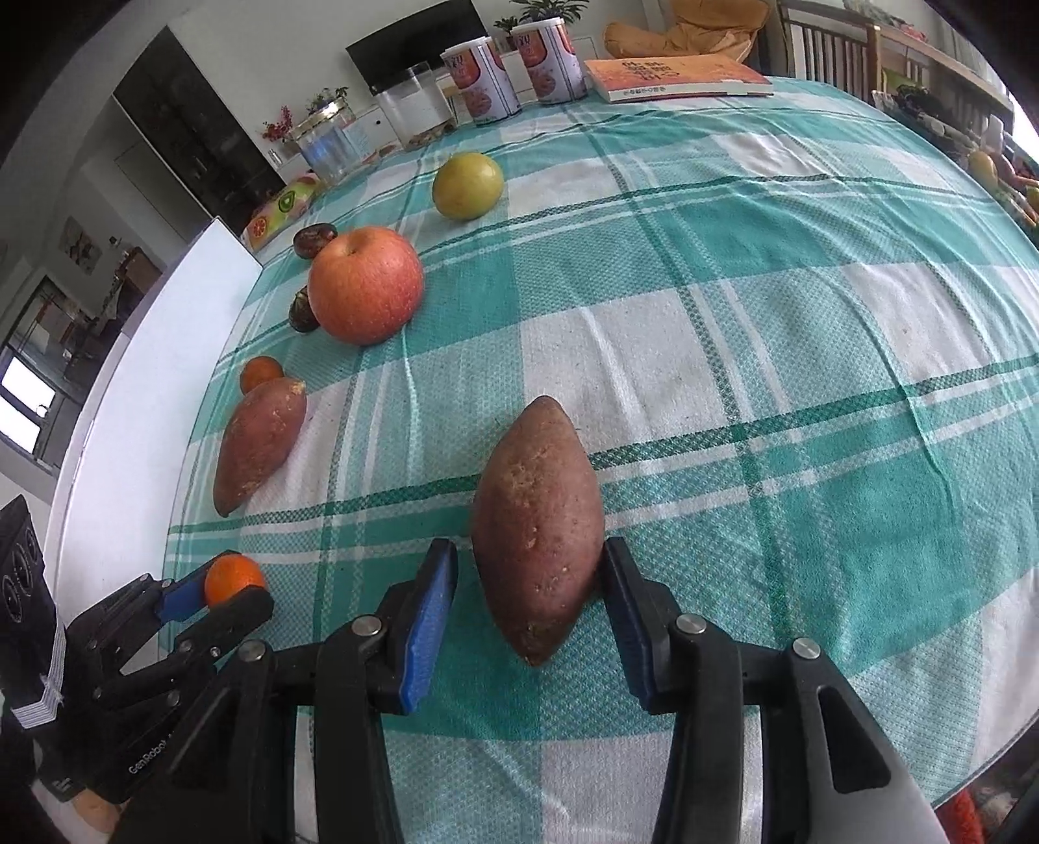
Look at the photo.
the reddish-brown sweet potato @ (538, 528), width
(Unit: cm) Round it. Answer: about 4 cm
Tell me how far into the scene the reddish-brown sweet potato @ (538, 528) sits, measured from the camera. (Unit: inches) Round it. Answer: about 4 in
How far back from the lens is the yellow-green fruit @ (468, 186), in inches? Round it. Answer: about 9 in
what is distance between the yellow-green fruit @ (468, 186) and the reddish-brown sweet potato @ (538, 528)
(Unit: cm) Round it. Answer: about 23 cm
